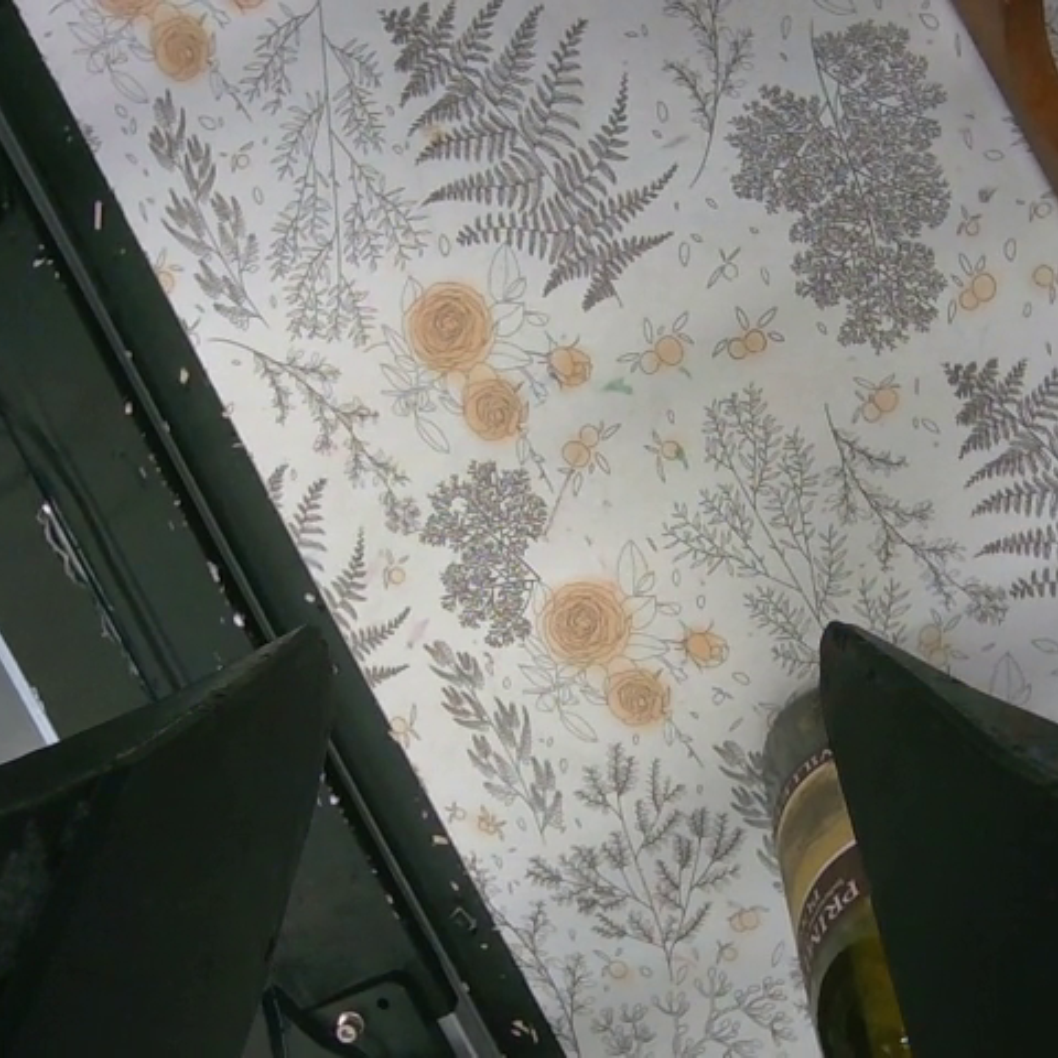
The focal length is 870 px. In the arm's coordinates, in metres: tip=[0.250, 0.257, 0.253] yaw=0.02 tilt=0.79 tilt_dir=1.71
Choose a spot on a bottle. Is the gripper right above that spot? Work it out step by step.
Bottle: pixel (854, 1008)
Going straight down, the gripper lands at: (640, 537)
Gap right in the picture: about 0.061 m
Gap up in the picture: about -0.100 m
Picture right, in the arm's axes = (cos(yaw), sin(yaw)) = (cos(0.02), sin(0.02)) = (1.000, 0.020)
Picture up, in the arm's axes = (-sin(yaw), cos(yaw)) = (-0.020, 1.000)
Move = gap right * picture right + gap up * picture up = 0.061 * (1.000, 0.020) + (-0.100) * (-0.020, 1.000) = (0.063, -0.099) m
Goal = tip + move = (0.250, 0.257) + (0.063, -0.099) = (0.313, 0.158) m
Distance to move = sqrt(0.063^2 + (-0.099)^2) = 0.117 m
Lined up (within 0.02 m)? 0.117 >= 0.02, so no
